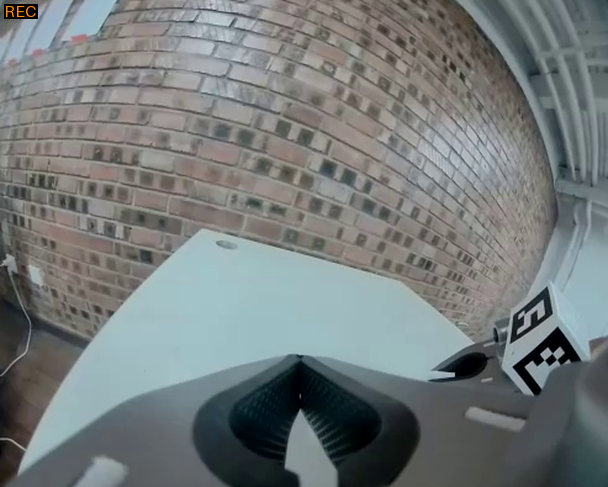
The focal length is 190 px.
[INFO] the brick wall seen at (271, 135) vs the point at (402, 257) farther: the point at (402, 257)
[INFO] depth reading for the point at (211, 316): 8 inches
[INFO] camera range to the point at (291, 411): 3 inches
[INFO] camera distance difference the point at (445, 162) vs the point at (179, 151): 9 inches
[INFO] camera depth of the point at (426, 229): 29 inches
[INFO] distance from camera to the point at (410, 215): 27 inches
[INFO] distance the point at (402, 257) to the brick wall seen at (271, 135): 27 inches
